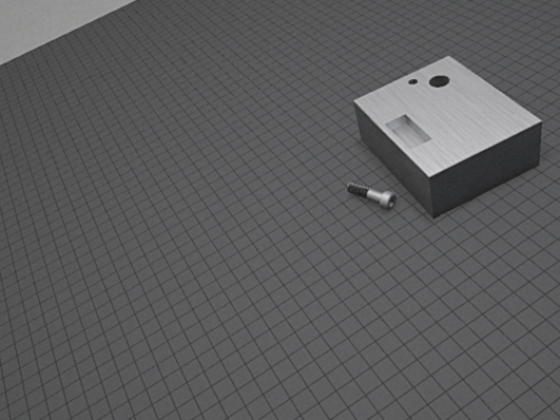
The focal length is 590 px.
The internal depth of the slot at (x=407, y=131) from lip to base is 0.4 in.
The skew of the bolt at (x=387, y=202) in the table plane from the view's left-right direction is 39 degrees.
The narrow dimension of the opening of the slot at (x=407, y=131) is 0.8 in.
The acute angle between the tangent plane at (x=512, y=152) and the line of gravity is 0 degrees.
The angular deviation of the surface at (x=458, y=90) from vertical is 90 degrees.
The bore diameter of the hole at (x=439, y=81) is 0.7 in.
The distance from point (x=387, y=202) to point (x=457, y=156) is 2.7 in.
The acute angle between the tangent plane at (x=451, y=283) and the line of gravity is 90 degrees.
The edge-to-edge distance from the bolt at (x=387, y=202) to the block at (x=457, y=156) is 0.6 in.
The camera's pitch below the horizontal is 44 degrees.
